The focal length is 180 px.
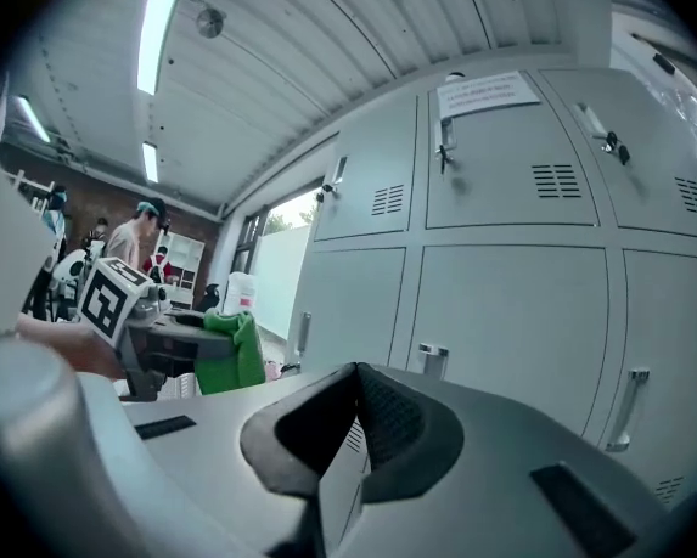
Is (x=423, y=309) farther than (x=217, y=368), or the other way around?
(x=423, y=309)

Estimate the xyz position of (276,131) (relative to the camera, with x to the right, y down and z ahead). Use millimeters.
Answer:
(-837, -1662, 1689)

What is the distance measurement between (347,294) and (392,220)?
169 mm

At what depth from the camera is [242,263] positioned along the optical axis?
321.6 cm

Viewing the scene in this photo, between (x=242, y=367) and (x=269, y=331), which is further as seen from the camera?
(x=269, y=331)

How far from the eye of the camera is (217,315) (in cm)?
19.7

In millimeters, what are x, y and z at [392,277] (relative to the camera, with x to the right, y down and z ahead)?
(75, -2, 307)

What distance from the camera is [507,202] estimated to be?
20.1cm

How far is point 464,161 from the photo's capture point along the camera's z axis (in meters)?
0.254

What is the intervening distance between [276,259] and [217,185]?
2.286 metres

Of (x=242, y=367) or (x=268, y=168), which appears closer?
(x=242, y=367)

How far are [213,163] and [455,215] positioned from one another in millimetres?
3513

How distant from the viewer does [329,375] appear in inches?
3.69

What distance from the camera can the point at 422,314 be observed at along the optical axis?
259 mm

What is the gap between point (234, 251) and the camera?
3.451 meters

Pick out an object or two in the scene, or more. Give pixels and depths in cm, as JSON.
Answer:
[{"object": "cloth", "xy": [248, 359], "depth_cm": 19.3}]

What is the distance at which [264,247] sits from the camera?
8.965 feet

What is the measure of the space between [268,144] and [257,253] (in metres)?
1.671
